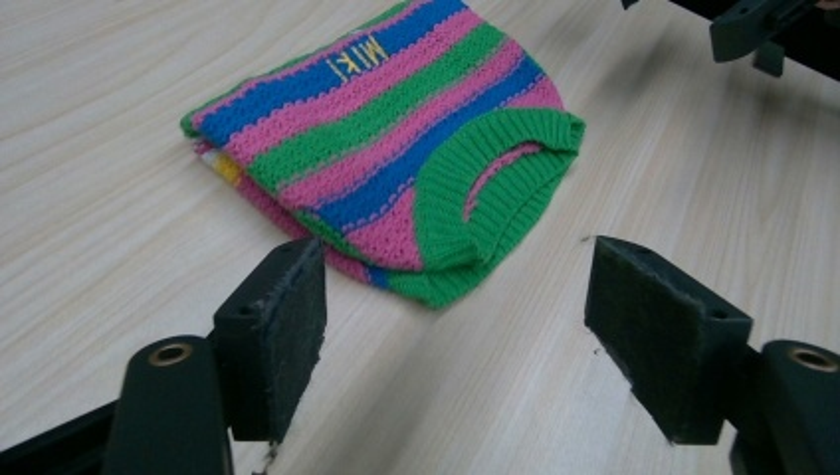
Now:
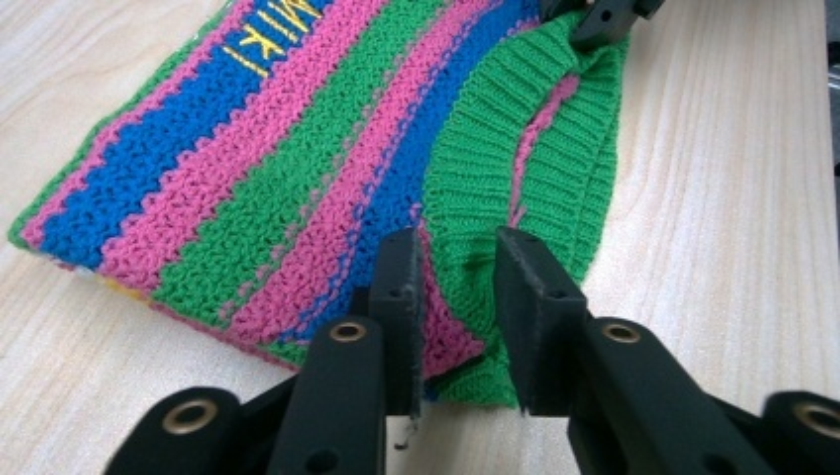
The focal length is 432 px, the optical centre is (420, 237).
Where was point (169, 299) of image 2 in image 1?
moved
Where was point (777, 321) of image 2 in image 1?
out of view
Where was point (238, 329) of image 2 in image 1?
moved
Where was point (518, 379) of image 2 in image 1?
on the gripper
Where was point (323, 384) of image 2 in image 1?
on the gripper
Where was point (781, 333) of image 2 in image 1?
out of view
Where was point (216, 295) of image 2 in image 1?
moved
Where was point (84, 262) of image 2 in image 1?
moved
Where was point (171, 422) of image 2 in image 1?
on the gripper
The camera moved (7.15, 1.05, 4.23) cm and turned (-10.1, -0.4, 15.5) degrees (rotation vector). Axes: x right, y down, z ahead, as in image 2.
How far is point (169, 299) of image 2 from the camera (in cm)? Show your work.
Match in image 1: it moved, so can't triangulate
Depth: about 9.6 cm
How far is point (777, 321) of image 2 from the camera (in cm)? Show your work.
Match in image 1: out of view, so can't triangulate
Depth: about 12.1 cm
